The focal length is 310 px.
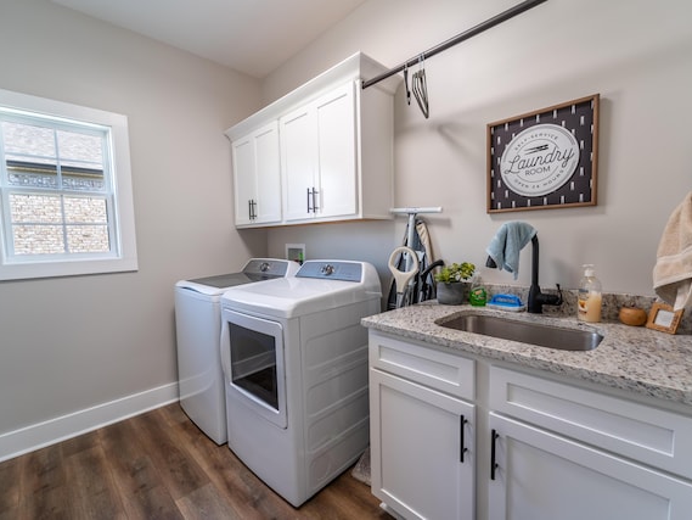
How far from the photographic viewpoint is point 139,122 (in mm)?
2316

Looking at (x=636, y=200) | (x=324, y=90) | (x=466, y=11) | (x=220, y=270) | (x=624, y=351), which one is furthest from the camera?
(x=220, y=270)

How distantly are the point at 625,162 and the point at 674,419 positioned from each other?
38.0 inches

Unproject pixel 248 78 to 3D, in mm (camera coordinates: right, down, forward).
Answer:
(-932, -1732, 2933)

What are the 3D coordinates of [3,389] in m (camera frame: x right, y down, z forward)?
(-2.09, 0.78, 1.86)

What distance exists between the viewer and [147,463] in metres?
1.81

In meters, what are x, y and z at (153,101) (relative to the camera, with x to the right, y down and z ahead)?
(-1.49, -1.23, 2.38)

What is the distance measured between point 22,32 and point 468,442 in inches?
127

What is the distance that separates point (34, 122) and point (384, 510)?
120 inches

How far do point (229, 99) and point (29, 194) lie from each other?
64.8 inches

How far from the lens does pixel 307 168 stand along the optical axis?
209 cm

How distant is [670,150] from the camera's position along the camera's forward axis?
3.68ft

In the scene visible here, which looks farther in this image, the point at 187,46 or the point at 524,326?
the point at 187,46

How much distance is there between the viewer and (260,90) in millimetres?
3033

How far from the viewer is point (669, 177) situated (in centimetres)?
113

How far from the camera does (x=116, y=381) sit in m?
2.27

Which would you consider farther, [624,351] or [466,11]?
[466,11]

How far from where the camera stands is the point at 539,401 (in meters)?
0.92

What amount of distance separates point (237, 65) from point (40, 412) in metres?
3.01

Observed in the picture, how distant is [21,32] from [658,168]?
338cm

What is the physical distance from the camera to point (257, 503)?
1.50 m

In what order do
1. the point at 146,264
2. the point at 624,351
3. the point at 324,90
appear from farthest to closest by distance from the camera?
the point at 146,264 → the point at 324,90 → the point at 624,351

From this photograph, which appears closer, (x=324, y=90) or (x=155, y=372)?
(x=324, y=90)
